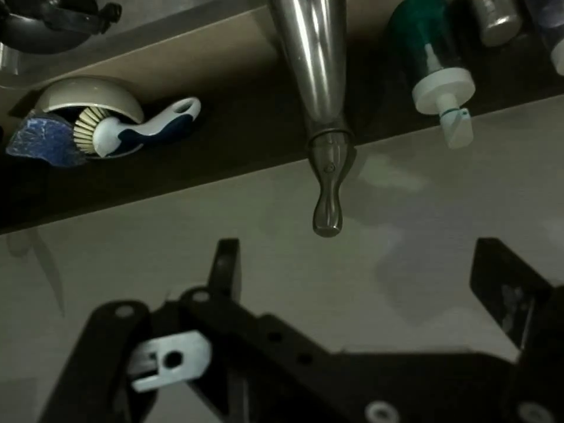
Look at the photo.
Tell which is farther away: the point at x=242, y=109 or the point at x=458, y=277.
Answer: point at x=242, y=109
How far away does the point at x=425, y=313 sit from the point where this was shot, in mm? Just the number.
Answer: 467
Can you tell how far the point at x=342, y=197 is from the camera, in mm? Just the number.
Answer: 527
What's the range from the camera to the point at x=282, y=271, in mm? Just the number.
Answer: 521
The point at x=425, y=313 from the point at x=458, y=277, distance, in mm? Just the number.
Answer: 54
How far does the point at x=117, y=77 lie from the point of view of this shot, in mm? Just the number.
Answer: 513
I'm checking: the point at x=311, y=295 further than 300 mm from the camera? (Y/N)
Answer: Y.
